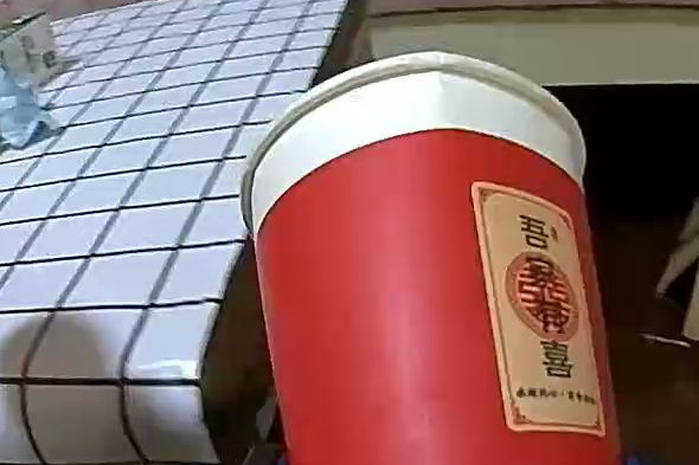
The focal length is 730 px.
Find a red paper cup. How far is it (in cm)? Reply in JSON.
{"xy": [447, 335], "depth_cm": 10.1}
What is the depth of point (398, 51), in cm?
77.8
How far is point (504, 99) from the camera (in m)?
0.122
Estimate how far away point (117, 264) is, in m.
0.293
